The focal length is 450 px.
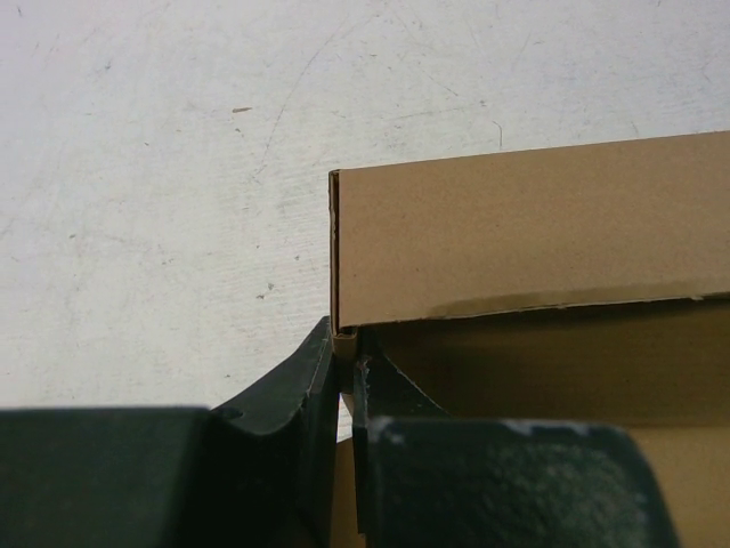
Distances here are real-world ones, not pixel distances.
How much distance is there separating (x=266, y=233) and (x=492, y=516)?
218 millimetres

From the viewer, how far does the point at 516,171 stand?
0.119m

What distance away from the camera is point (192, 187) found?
25.7 centimetres

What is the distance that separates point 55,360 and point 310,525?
0.208m

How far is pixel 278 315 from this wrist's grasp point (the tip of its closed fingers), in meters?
0.072

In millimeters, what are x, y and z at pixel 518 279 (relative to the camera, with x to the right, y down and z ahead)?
(36, 0, 105)

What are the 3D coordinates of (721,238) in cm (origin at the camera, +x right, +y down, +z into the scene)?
(8.3, -0.9, 10.3)

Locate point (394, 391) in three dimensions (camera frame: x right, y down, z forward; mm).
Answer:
(6, 21, 86)

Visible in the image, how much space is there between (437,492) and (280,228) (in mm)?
215

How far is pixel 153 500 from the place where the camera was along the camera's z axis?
0.029 m

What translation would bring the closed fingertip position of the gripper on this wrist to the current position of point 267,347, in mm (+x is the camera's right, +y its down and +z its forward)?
(-39, 14, 57)

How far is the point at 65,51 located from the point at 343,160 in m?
0.258

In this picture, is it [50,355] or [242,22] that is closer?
[50,355]

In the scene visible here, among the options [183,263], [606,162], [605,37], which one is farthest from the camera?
[605,37]

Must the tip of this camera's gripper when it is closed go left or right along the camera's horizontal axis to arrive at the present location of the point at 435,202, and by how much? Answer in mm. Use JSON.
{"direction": "right", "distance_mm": 24}

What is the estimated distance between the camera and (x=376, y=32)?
0.296 meters

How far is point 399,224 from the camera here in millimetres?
116

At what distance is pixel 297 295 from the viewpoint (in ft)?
0.709

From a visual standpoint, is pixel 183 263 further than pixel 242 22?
No

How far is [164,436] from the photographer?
0.032m

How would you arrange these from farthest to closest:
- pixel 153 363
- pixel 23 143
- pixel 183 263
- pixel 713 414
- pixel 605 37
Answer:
pixel 23 143 > pixel 605 37 > pixel 183 263 > pixel 153 363 > pixel 713 414

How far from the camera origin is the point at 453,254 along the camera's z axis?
0.109 meters

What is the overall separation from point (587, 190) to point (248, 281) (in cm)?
16.1

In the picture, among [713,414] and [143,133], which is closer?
[713,414]

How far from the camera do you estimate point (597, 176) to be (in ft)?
0.375

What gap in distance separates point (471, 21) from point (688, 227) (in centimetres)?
23.9

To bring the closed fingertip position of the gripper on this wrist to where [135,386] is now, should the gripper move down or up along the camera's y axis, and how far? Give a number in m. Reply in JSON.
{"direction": "down", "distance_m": 0.033}
